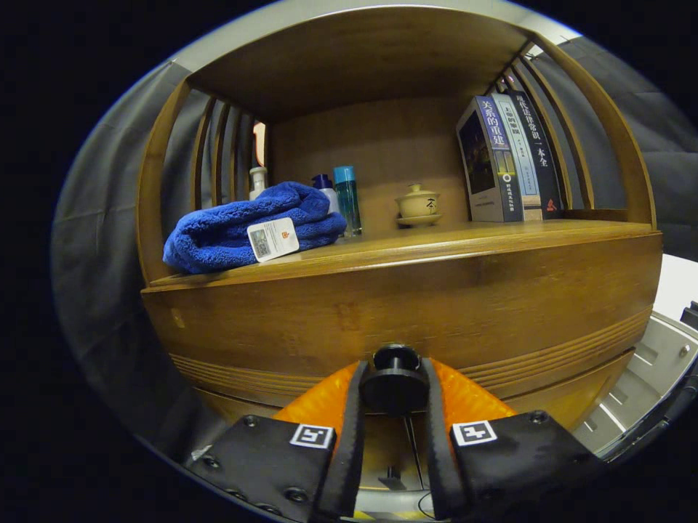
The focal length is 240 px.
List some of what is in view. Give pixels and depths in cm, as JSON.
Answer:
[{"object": "drawer", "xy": [432, 319], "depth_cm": 14.1}, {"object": "blue towel", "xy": [243, 229], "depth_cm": 18.7}, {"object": "tabletop", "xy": [504, 235], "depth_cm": 13.1}, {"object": "lidded cup", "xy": [418, 205], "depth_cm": 39.3}]

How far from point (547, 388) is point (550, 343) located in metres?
0.05

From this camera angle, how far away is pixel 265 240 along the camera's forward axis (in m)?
0.20

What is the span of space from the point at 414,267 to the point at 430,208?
0.29m

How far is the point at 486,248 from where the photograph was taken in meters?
0.13

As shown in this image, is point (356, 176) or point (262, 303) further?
point (356, 176)

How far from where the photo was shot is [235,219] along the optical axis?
0.579ft

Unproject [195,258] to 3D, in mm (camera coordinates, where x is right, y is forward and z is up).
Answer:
(-114, 149, 4)

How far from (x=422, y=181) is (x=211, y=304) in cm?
47.0

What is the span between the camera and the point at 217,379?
0.635 ft

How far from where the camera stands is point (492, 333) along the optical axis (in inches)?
5.27

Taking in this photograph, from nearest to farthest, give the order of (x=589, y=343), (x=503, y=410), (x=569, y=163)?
1. (x=503, y=410)
2. (x=589, y=343)
3. (x=569, y=163)

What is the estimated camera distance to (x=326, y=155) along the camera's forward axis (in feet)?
1.65

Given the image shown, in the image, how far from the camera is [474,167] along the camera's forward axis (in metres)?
0.36

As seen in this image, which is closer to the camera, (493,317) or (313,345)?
(493,317)

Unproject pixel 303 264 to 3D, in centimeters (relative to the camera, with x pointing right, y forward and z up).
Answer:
(-3.0, 15.7, -0.2)

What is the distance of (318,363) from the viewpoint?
0.532 feet

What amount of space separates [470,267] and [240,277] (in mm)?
161
